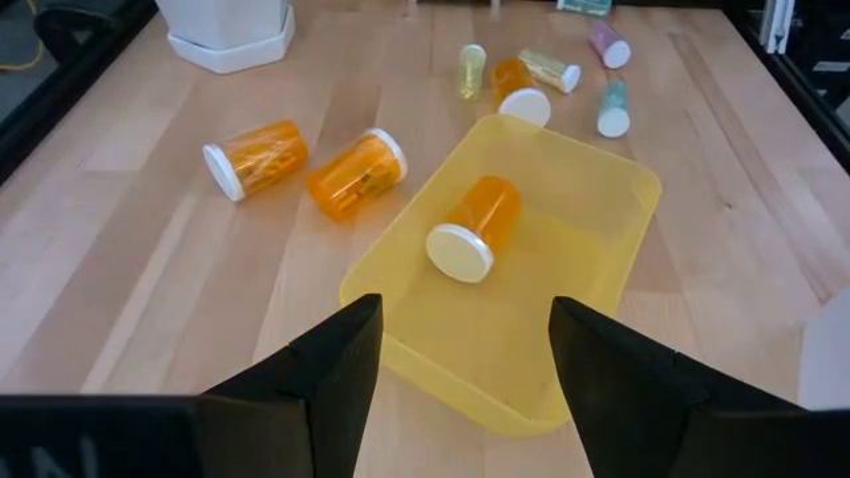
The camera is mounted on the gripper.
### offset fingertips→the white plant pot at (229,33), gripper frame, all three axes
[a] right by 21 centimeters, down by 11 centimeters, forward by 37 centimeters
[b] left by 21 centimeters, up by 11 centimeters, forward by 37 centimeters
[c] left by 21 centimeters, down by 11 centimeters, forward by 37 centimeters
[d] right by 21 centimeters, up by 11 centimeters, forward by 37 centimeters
[b]

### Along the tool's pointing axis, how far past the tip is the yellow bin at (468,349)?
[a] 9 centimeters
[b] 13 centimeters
[b]

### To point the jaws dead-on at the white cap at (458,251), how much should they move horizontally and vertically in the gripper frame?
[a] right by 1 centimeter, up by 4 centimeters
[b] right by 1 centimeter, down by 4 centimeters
[b]

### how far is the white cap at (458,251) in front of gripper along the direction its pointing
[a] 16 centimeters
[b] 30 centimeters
[a]

